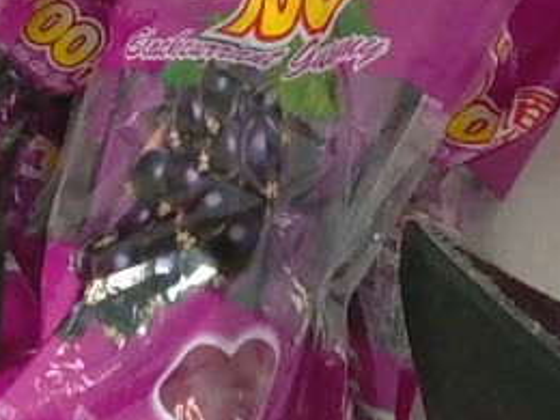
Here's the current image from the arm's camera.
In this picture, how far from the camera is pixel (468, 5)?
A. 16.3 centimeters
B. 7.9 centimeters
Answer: A
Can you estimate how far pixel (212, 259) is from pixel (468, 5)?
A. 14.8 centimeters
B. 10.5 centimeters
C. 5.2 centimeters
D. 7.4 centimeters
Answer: D
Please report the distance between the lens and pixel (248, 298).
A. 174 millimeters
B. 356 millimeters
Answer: A
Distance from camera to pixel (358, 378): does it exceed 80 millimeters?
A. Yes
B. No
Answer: A
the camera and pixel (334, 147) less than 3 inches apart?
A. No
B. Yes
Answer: A
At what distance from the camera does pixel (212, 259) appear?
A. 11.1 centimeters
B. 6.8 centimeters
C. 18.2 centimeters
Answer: C
